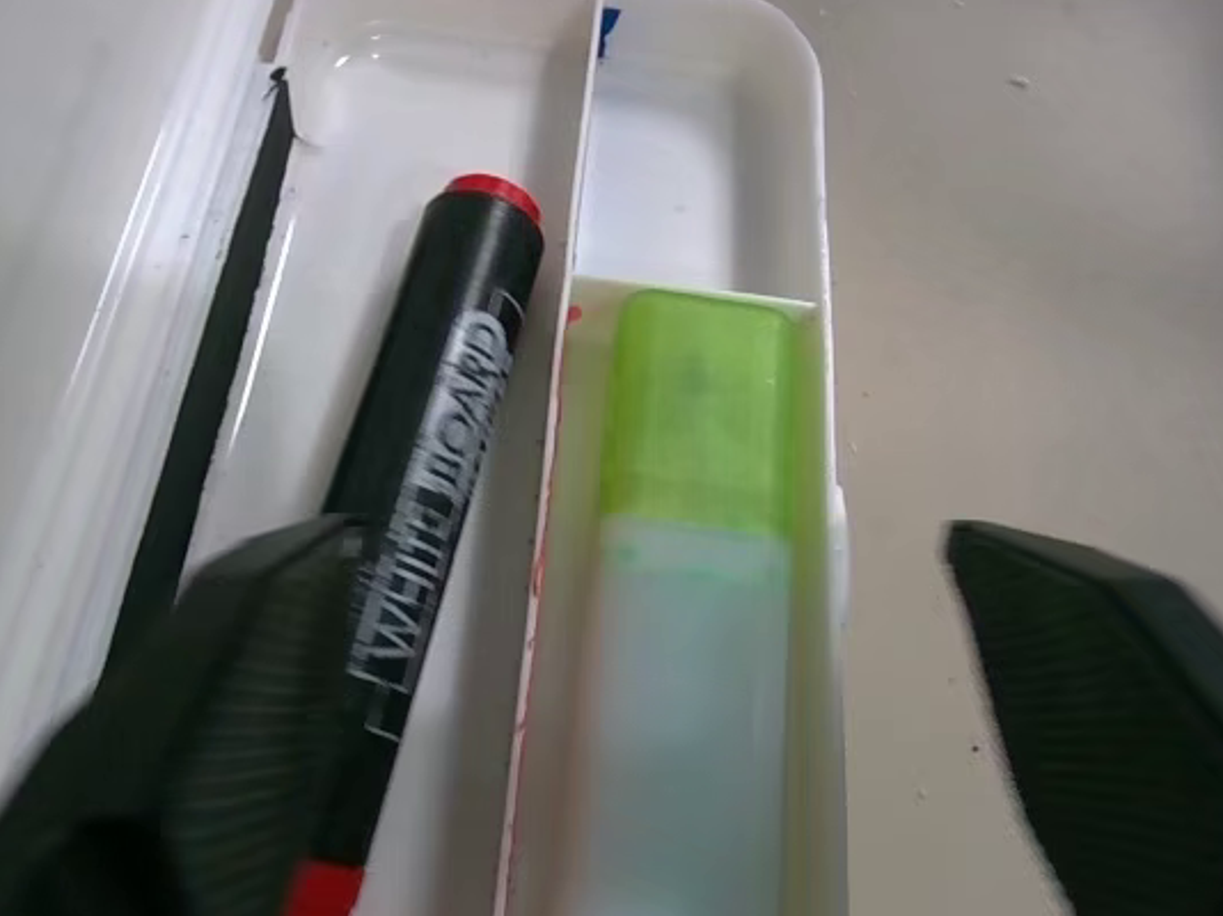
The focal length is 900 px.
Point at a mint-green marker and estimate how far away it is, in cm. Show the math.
Location: (669, 905)
Endpoints: (586, 655), (785, 675)
Span in pixels = √((785 - 586)² + (675 - 655)²) = 200 px
True span ≈ 2.4 cm
Distance from the camera = focal length × true span / span in pixels = 900 × 2.4 / 200 = 10.8 cm
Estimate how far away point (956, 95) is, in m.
0.162
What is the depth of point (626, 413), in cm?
12.0
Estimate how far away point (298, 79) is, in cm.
15.0
